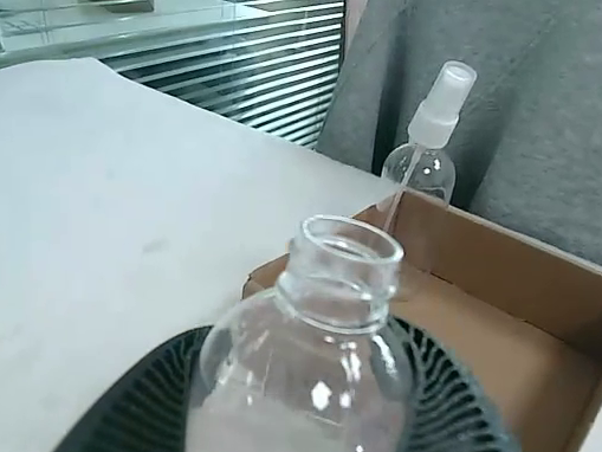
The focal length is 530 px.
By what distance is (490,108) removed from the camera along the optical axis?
0.502m

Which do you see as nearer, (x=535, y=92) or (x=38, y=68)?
(x=535, y=92)

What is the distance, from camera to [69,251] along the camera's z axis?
383 millimetres

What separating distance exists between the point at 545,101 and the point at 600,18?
0.074m

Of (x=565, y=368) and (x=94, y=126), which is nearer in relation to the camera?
(x=565, y=368)

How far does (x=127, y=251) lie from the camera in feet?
1.282

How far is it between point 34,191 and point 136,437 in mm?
408

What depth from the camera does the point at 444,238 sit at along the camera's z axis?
41.6cm

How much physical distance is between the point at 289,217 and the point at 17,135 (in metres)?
0.282

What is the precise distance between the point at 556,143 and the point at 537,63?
0.229 feet

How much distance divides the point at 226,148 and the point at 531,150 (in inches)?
11.41

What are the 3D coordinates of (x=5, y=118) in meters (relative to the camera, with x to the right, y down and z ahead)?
(-0.299, -0.108, 0.547)

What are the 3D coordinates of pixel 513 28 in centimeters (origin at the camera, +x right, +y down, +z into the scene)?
(18.1, -16.7, 45.9)

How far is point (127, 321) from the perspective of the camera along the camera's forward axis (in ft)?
1.099

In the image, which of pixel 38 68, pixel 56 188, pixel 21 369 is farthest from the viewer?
pixel 38 68

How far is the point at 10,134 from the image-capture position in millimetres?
520

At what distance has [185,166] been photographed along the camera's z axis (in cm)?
50.6

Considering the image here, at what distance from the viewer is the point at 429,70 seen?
1.768 feet

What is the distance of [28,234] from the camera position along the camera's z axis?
394mm

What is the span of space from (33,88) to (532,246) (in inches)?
21.92

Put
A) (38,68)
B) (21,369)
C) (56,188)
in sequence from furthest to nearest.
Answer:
(38,68), (56,188), (21,369)

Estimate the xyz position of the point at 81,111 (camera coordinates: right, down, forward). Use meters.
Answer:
(-0.236, -0.122, 0.580)
